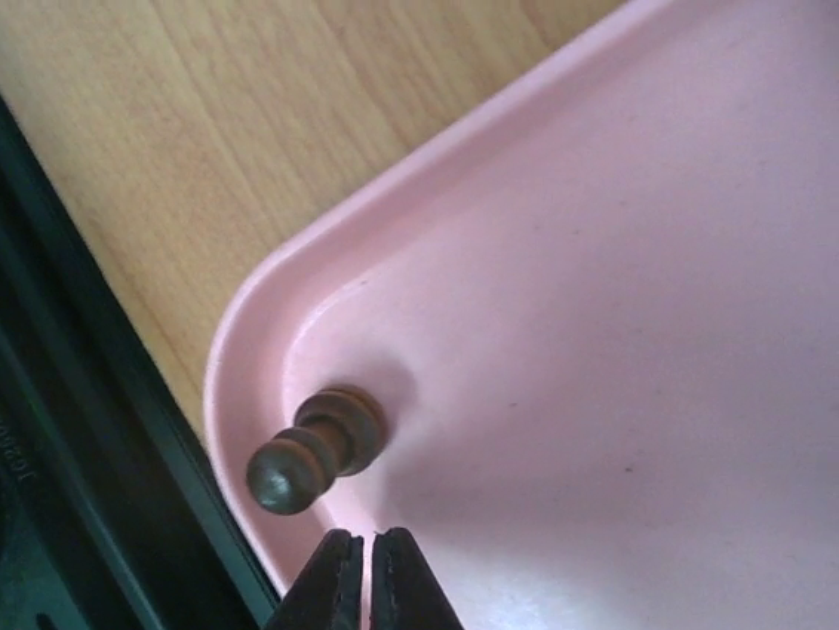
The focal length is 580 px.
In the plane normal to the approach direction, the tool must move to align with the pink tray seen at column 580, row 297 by 3.0 cm right and 4.3 cm up.
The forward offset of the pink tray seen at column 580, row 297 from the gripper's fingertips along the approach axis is 1.0 cm.
